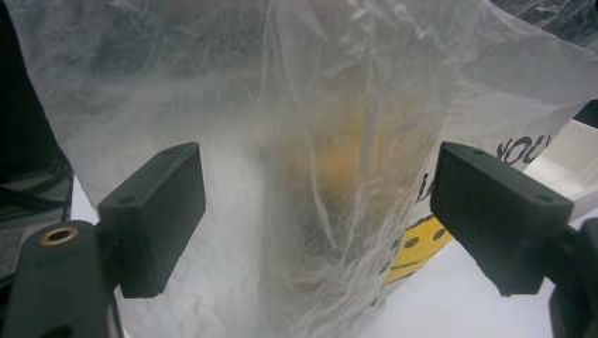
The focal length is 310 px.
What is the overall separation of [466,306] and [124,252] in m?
0.34

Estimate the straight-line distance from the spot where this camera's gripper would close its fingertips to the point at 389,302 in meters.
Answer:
0.24

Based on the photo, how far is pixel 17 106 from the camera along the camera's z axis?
3.812ft

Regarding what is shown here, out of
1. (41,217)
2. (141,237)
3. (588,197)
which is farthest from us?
(41,217)

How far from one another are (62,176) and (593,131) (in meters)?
1.75

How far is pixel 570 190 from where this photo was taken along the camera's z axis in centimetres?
49.2

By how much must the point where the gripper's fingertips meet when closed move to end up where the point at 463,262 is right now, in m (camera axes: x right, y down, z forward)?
(0.179, 0.106, 0.238)

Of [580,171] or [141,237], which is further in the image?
[580,171]

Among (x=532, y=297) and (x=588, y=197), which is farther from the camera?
(x=588, y=197)

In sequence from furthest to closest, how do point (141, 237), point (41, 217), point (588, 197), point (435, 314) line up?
point (41, 217)
point (588, 197)
point (435, 314)
point (141, 237)

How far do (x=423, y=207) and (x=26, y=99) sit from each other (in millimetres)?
1530

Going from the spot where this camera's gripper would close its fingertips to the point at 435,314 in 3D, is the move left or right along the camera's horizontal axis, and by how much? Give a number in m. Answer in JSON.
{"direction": "right", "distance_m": 0.122}

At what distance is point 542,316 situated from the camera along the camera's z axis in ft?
1.00

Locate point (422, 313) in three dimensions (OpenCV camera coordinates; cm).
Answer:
(11.9, 13.9, 29.4)

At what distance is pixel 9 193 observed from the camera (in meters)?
1.11

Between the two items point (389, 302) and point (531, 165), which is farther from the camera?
point (531, 165)

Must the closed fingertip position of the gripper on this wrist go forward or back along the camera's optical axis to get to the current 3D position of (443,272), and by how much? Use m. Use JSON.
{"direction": "forward", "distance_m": 0.224}

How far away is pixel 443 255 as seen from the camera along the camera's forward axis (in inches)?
14.01

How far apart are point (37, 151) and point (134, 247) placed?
1.61m

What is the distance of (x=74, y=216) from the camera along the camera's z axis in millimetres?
347

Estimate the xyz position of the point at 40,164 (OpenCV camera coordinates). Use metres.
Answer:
(-1.111, -0.023, 1.303)

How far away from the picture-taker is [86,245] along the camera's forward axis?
2.44 inches

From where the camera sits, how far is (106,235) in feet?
0.23

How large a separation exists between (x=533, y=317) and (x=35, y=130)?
1.64 metres

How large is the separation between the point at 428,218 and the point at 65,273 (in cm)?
20.7

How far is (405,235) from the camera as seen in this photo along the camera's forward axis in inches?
8.44

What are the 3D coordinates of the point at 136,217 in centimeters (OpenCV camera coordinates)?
(-3.5, 1.1, 6.6)
